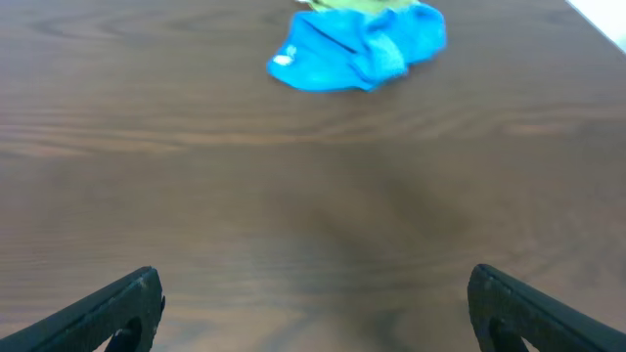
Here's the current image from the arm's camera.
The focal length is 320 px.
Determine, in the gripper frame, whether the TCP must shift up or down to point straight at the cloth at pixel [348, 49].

Up

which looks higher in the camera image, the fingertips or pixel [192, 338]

The fingertips

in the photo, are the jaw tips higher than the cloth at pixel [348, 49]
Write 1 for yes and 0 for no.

0

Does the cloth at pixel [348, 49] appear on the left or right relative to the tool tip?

Right

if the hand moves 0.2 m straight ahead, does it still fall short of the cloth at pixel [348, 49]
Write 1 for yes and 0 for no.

1

